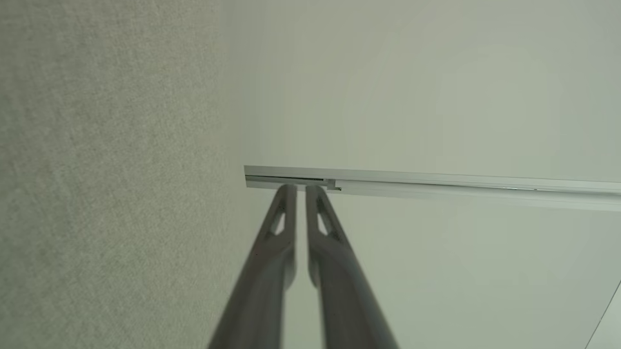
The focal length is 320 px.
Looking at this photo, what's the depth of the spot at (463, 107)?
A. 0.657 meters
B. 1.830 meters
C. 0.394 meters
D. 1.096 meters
A
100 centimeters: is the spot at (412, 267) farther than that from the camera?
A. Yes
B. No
B
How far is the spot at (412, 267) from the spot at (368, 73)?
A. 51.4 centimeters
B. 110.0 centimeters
A
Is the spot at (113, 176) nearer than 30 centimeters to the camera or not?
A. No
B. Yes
B
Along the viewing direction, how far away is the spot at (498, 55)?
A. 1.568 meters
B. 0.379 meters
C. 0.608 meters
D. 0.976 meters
C
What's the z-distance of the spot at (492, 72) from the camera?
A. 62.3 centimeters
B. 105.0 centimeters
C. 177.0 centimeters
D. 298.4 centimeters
A
